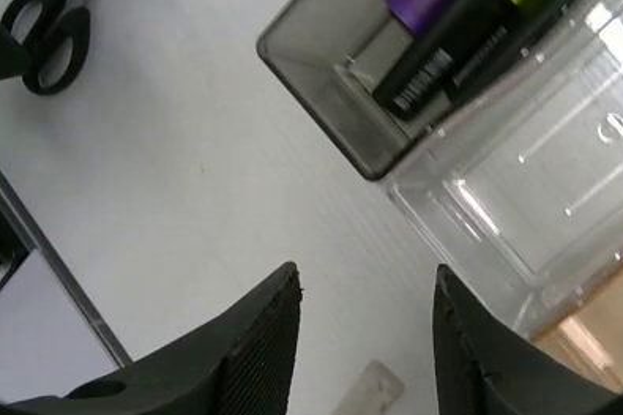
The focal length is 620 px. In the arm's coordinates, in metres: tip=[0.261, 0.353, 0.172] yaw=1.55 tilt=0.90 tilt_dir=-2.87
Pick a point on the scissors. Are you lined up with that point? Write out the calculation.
Scissors: pixel (60, 29)
Where the gripper would land if lowered straight down: (489, 232)
Error right in the picture ≈ -0.257 m
Error up in the picture ≈ 0.114 m
Picture right, in the arm's axes = (cos(yaw), sin(yaw)) = (cos(1.55), sin(1.55)) = (0.021, 1.000)
Picture up, in the arm's axes = (-sin(yaw), cos(yaw)) = (-1.000, 0.021)
Move = error right × picture right + error up × picture up = -0.257 × (0.021, 1.000) + 0.114 × (-1.000, 0.021) = (-0.119, -0.255) m
New position = tip + move = (0.261, 0.353) + (-0.119, -0.255) = (0.142, 0.098) m
Length of the move = √((-0.119)² + (-0.255)²) = 0.281 m
Lined up (within 0.02 m)? 0.281 ≥ 0.02, so no
